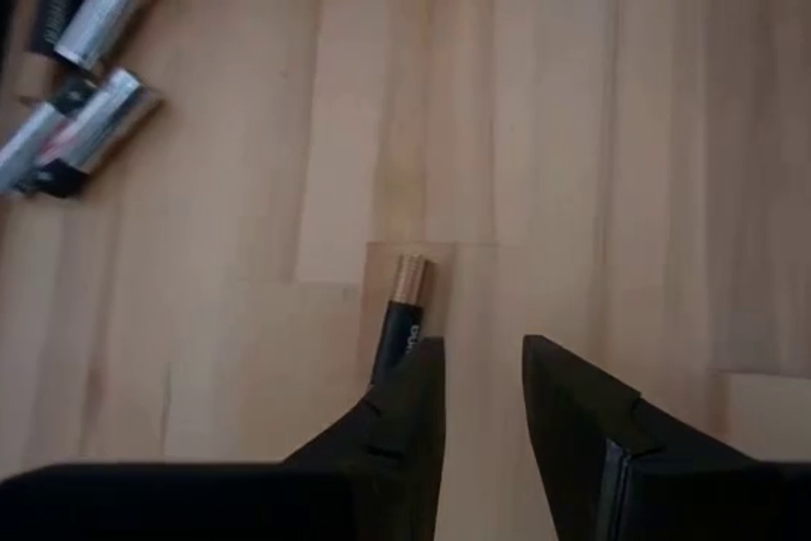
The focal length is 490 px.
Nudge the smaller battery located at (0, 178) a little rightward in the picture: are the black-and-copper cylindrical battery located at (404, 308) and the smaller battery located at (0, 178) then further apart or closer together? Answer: closer together
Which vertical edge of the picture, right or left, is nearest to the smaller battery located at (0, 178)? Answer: left
